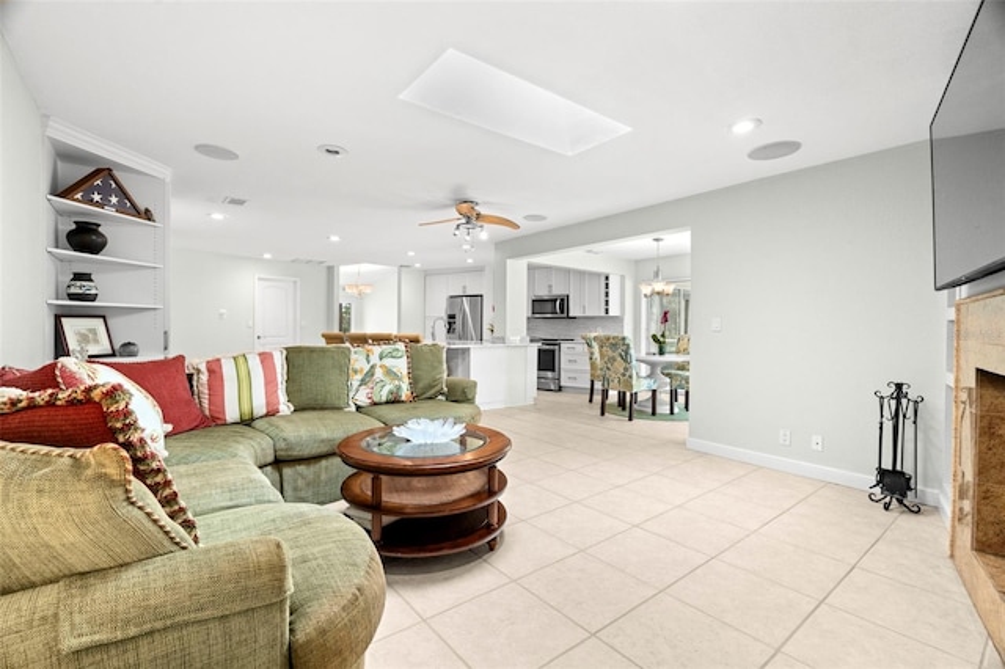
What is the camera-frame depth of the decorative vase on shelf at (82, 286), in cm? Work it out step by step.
Edges: (65, 288), (98, 288)
Actual size across the line of sight ≈ 21.7 cm
Size in pixels = 98 − 65 = 33 px
Focal length ≈ 460 px
Depth = focal length × actual size ÷ size in pixels = 460 × 21.7 ÷ 33 = 302.5 cm
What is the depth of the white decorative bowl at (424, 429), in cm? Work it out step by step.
Edges: (392, 431), (466, 431)
Actual size across the line of sight ≈ 36.6 cm
Size in pixels = 466 − 392 = 74 px
Depth = focal length × actual size ÷ size in pixels = 460 × 36.6 ÷ 74 = 227.5 cm
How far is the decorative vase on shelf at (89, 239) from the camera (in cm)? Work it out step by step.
Edges: (65, 238), (108, 239)
Actual size across the line of sight ≈ 28.1 cm
Size in pixels = √((108 − 65)² + (239 − 238)²) = 43 px
Depth = focal length × actual size ÷ size in pixels = 460 × 28.1 ÷ 43 = 300.6 cm
